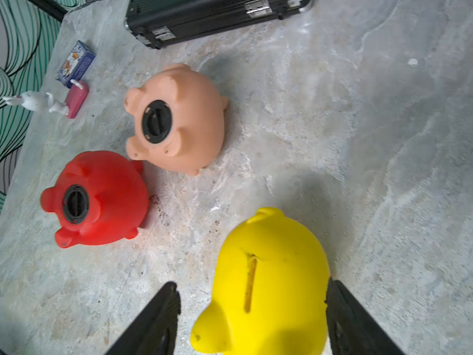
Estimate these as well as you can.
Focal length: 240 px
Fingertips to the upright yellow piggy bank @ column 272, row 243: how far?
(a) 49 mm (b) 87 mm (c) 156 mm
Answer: b
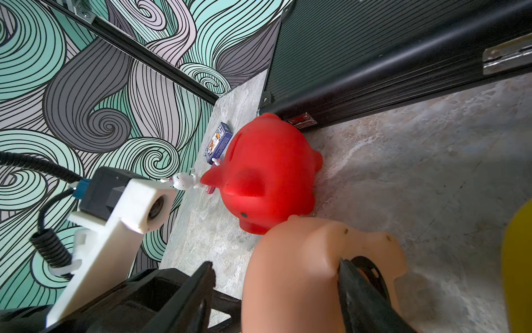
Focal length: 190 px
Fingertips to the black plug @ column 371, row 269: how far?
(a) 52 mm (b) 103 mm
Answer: a
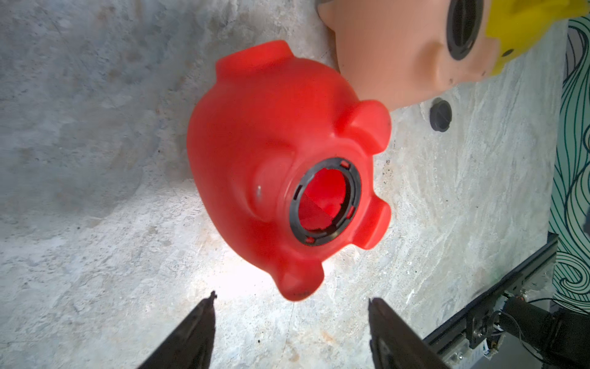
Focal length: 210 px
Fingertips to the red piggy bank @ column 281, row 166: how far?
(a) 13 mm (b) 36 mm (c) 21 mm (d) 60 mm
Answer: d
